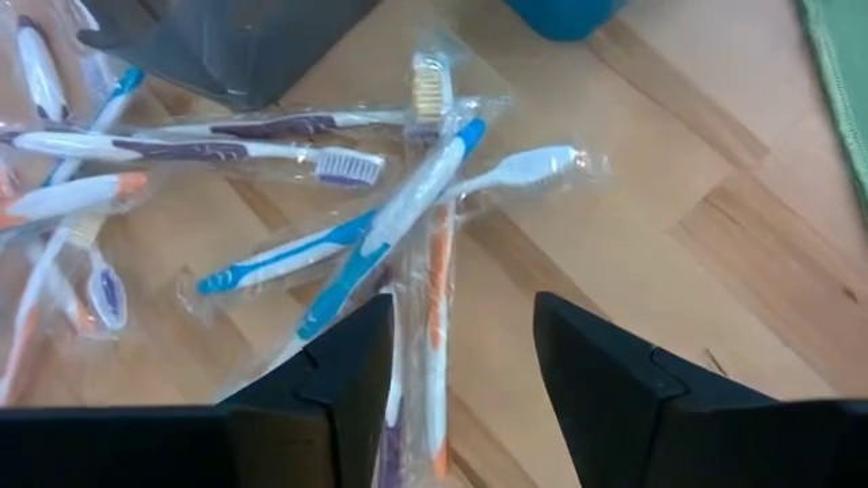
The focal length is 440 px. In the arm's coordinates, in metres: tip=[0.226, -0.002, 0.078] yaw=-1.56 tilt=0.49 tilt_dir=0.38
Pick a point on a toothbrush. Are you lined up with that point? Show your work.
Toothbrush: pixel (393, 222)
Spot straight below the gripper: (494, 301)
Offset right in the image ~ -0.041 m
Offset up in the image ~ 0.033 m
Image right, in the arm's axes = (cos(yaw), sin(yaw)) = (cos(-1.56), sin(-1.56)) = (0.011, -1.000)
Image up, in the arm's axes = (-sin(yaw), cos(yaw)) = (1.000, 0.011)
Move = offset right * image right + offset up * image up = -0.041 * (0.011, -1.000) + 0.033 * (1.000, 0.011) = (0.033, 0.041) m
New position = tip + move = (0.226, -0.002) + (0.033, 0.041) = (0.259, 0.039) m
Distance to move = sqrt(0.033**2 + 0.041**2) = 0.053 m
Lined up (within 0.02 m)? 0.053 >= 0.02, so no
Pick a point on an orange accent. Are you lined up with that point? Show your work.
Orange accent: pixel (133, 180)
Spot straight below the gripper: (494, 301)
Offset right in the image ~ -0.160 m
Offset up in the image ~ 0.054 m
Image right, in the arm's axes = (cos(yaw), sin(yaw)) = (cos(-1.56), sin(-1.56)) = (0.011, -1.000)
Image up, in the arm's axes = (-sin(yaw), cos(yaw)) = (1.000, 0.011)
Move = offset right * image right + offset up * image up = -0.160 * (0.011, -1.000) + 0.054 * (1.000, 0.011) = (0.052, 0.161) m
New position = tip + move = (0.226, -0.002) + (0.052, 0.161) = (0.278, 0.159) m
Distance to move = sqrt(0.052**2 + 0.161**2) = 0.169 m
Lined up (within 0.02 m)? 0.169 >= 0.02, so no
